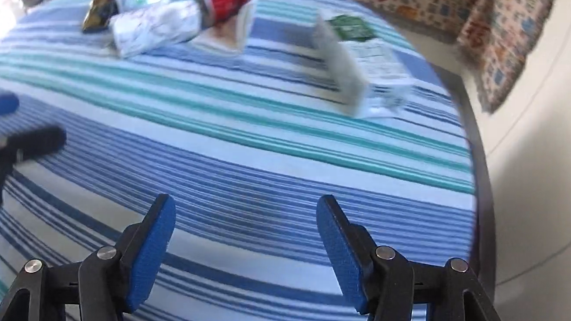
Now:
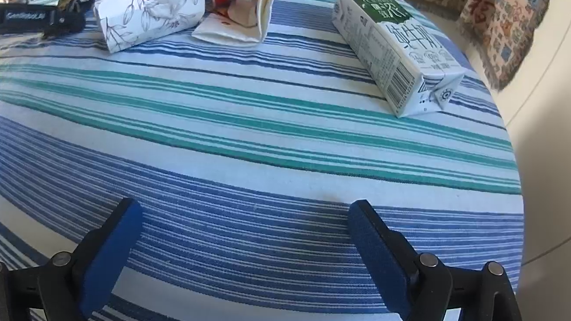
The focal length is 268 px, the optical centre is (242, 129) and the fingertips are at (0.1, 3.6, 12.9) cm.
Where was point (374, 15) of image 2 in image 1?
[340, 35]
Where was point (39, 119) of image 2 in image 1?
[64, 100]
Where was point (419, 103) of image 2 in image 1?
[372, 108]
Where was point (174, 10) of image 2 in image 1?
[175, 29]
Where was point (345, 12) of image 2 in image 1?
[321, 32]
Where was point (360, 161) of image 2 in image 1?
[313, 148]
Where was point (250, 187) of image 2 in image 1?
[221, 158]
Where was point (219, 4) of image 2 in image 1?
[218, 19]
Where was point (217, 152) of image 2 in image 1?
[201, 132]
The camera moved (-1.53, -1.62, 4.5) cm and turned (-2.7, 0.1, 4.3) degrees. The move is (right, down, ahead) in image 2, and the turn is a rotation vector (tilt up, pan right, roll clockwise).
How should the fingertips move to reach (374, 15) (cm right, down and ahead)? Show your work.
Match in image 1: (340, 35)
Lens distortion: too large to triangulate
Estimated depth: about 15.2 cm
Right of the camera: about 8.8 cm
Down from the camera: about -7.6 cm
Offset = (right, down, depth) - fingertips = (8.8, -7.6, 15.2) - (0.1, 3.6, 12.9) = (8.7, -11.2, 2.3) cm
Between the fingers? no
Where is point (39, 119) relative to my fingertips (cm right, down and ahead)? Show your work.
Match in image 1: (64, 100)
Lens distortion: too large to triangulate
Estimated depth: about 15.6 cm
Right of the camera: about -14.9 cm
Down from the camera: about -0.7 cm
Offset = (right, down, depth) - fingertips = (-14.9, -0.7, 15.6) - (0.1, 3.6, 12.9) = (-15.0, -4.3, 2.7) cm
Between the fingers? no
